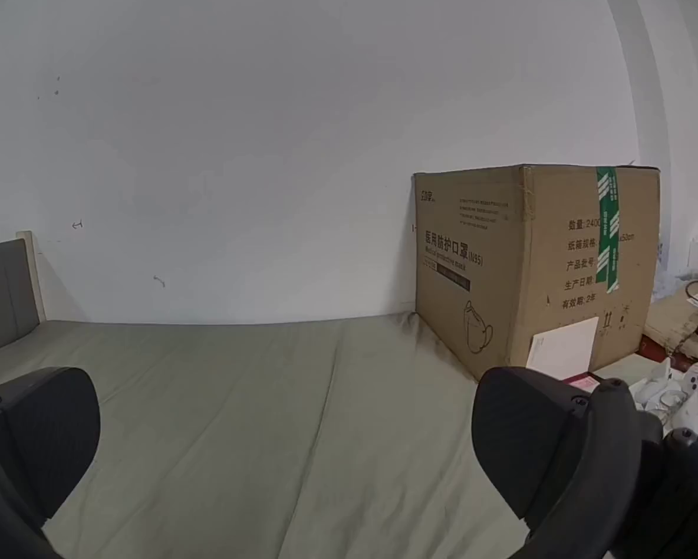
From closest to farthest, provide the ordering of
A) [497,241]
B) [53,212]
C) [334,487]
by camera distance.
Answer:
[334,487] < [497,241] < [53,212]

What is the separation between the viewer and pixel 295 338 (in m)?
1.053

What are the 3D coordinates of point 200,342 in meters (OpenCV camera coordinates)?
(-0.460, 0.215, 0.990)

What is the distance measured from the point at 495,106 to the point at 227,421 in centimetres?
133.4

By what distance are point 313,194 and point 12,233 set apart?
1.297m

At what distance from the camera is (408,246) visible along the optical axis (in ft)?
3.917

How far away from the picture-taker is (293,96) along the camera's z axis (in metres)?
0.988

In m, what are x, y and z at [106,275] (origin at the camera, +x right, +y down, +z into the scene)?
(-0.891, 0.022, 1.028)

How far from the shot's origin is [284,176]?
105.4 cm

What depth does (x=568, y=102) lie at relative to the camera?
1.158 meters

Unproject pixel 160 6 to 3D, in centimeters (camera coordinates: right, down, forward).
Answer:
(-65.9, -99.0, 79.4)

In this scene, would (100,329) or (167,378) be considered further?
(100,329)

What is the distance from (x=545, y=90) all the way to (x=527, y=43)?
21.1 cm

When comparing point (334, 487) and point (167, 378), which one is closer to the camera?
point (334, 487)

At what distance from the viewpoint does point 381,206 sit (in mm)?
1139

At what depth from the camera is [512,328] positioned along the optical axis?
0.657m

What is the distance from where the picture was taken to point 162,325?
1.103 metres

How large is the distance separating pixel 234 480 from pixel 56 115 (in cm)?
136.7

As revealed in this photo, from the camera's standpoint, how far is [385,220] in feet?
3.788

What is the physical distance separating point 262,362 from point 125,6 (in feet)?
4.559

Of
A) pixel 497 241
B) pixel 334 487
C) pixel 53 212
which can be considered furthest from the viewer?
pixel 53 212

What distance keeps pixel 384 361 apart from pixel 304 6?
47.08 inches

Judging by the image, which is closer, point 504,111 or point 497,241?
point 497,241
